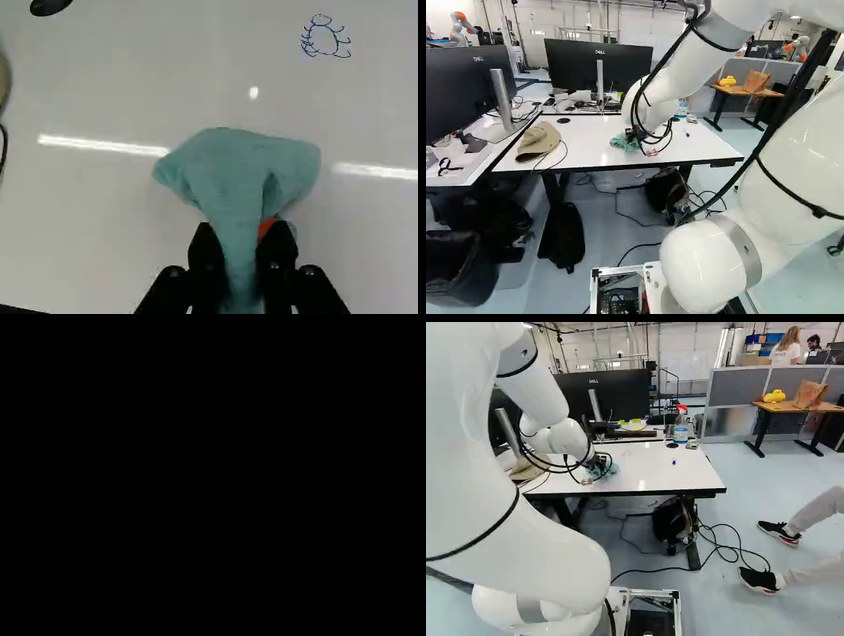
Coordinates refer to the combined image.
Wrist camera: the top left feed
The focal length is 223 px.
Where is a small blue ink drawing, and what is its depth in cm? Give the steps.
Pixel: (325, 39)
Endpoints: (301, 34), (346, 37)
Apparent span = sqrt((346 - 301)^2 + (37 - 34)^2) = 45 px
True span: about 7.1 cm
Depth = focal length * true span / apparent span = 223 * 7.1 / 45 = 35.2 cm
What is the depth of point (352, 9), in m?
0.368
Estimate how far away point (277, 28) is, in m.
0.360
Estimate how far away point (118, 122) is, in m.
0.307
